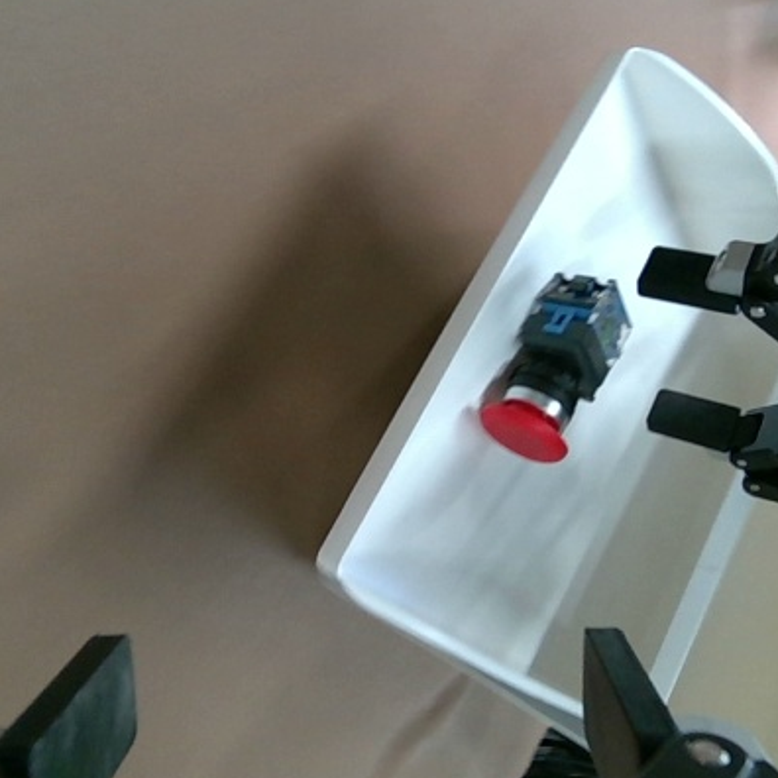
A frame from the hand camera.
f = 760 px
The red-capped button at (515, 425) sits 30.8 cm from the camera.
